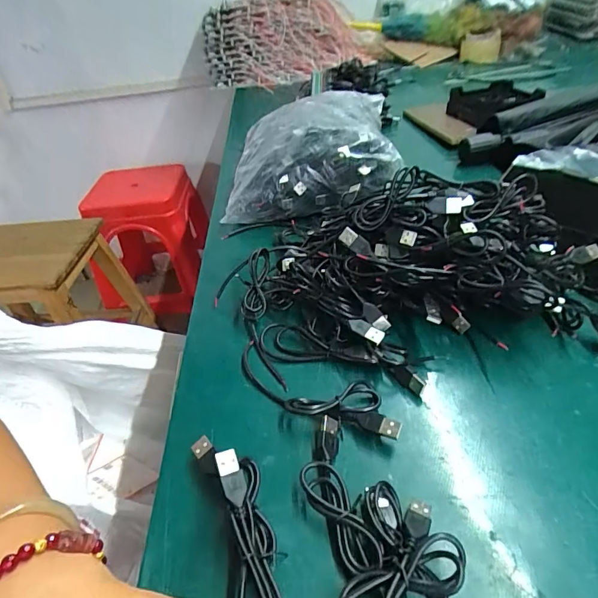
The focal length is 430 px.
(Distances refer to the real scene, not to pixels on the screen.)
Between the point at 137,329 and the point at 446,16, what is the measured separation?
1.193m

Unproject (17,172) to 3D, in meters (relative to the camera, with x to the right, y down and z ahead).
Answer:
(-0.941, -0.424, 1.434)

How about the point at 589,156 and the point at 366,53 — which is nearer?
the point at 589,156

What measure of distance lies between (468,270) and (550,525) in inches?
7.48

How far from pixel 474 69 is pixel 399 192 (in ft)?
3.115

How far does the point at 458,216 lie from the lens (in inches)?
14.95

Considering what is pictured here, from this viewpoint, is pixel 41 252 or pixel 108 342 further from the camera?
pixel 41 252

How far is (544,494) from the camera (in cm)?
26.7

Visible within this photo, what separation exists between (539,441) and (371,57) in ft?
3.961

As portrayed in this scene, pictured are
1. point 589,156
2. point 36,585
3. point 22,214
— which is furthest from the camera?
point 22,214

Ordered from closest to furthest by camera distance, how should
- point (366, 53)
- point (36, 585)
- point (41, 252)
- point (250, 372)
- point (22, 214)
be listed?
point (36, 585) < point (250, 372) < point (41, 252) < point (366, 53) < point (22, 214)

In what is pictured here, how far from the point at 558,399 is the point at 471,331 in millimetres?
83

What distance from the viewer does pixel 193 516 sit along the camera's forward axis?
0.267 meters

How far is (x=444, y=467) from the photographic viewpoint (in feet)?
0.935

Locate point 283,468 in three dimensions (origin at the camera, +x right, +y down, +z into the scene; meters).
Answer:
(-0.011, 0.114, 0.288)

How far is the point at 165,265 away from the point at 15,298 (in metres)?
0.821

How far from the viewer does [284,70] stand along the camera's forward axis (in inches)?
44.86

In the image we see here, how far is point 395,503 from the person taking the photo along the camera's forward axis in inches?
10.13

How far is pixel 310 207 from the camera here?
0.533 meters

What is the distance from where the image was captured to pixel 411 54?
1.218 metres

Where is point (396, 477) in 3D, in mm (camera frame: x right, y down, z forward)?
(64, 118, 283)

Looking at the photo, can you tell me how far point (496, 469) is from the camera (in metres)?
0.281

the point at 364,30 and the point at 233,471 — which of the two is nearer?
the point at 233,471
